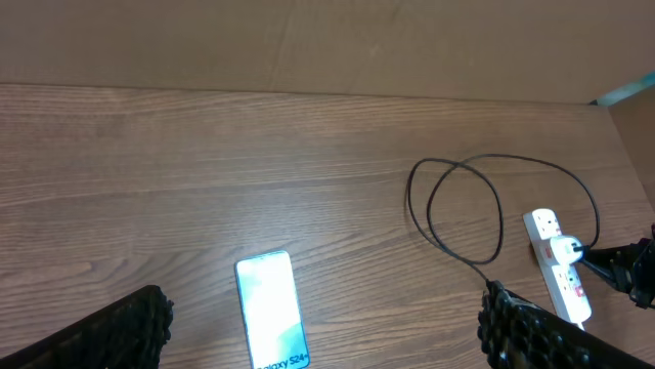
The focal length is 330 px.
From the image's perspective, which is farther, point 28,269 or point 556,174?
point 556,174

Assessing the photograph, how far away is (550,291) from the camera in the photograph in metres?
0.616

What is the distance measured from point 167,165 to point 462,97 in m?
0.587

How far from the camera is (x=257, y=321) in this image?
44.3cm

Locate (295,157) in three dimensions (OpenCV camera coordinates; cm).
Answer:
(-5.5, -4.6, 54.7)

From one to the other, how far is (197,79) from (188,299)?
322 millimetres

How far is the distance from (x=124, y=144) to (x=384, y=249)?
1.383 ft

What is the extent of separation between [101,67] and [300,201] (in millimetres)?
335

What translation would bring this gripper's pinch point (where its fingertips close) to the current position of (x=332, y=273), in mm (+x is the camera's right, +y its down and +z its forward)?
(6, 99, 409)

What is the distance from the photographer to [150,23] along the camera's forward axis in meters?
0.403

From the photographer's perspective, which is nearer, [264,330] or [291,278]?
[264,330]

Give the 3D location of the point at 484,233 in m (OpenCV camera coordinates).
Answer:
(0.290, 0.089, 0.616)

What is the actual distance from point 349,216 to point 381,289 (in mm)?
124

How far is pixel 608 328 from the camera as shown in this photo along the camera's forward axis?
0.634 metres

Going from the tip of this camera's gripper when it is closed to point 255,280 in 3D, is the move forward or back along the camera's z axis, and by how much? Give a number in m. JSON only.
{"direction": "forward", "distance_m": 0.363}

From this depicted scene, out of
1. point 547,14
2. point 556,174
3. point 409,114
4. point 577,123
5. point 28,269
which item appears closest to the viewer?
point 28,269

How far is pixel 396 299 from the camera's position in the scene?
52.2 centimetres

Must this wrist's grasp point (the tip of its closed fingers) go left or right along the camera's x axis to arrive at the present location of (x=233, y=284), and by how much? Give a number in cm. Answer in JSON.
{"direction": "left", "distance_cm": 12.9}

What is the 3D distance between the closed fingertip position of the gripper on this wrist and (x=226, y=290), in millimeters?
398

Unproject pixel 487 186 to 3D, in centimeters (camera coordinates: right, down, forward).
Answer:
(31.5, 0.2, 65.6)

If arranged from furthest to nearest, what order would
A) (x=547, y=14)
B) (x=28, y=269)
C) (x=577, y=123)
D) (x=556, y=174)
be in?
(x=577, y=123), (x=556, y=174), (x=547, y=14), (x=28, y=269)

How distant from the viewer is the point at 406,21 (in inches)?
18.62

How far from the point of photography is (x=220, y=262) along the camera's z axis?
1.510 feet

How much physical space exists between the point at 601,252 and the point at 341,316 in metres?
0.479

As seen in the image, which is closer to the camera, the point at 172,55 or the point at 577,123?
the point at 172,55

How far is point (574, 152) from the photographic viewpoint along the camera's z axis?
2.535 ft

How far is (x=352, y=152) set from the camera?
0.584 meters
